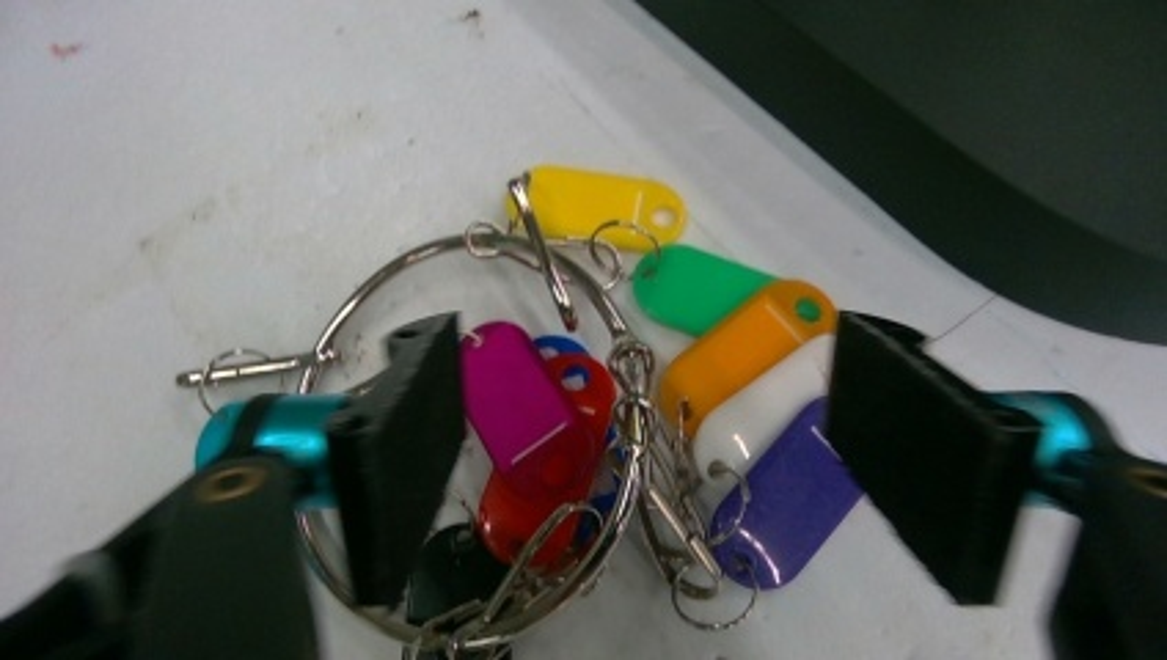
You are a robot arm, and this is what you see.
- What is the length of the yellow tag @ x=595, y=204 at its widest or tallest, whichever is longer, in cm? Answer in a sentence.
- The overall length of the yellow tag @ x=595, y=204 works out to 4 cm.
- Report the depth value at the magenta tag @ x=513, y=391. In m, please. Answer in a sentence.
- The range from the camera to the magenta tag @ x=513, y=391 is 0.13 m.
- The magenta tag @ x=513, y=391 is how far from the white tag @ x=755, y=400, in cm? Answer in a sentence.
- The direct distance between the white tag @ x=755, y=400 and the magenta tag @ x=513, y=391 works out to 5 cm.
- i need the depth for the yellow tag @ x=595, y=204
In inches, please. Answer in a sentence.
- Seen from the camera, the yellow tag @ x=595, y=204 lies at a depth of 6 in.
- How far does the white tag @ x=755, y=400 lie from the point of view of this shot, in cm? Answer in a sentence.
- In camera coordinates, the white tag @ x=755, y=400 has a depth of 13 cm.
